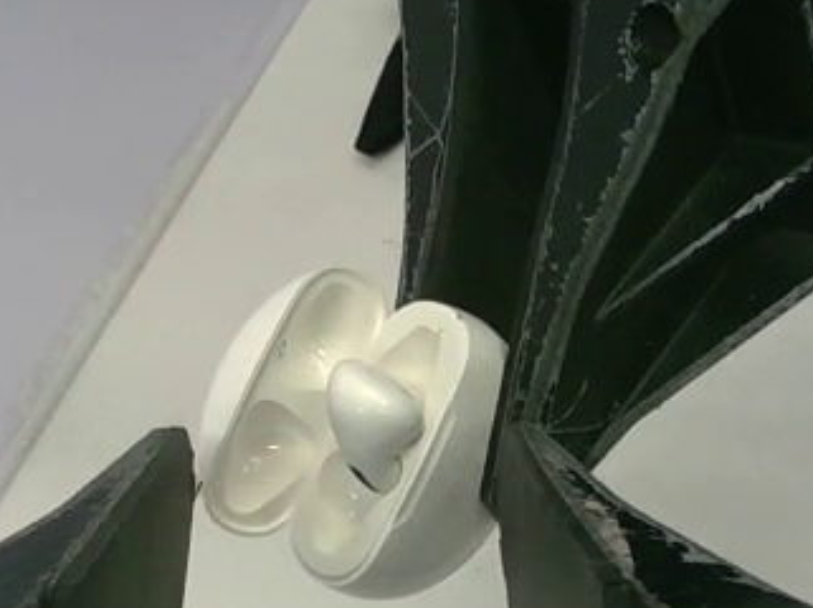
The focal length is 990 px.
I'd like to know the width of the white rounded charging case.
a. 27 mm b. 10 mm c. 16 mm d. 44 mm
d
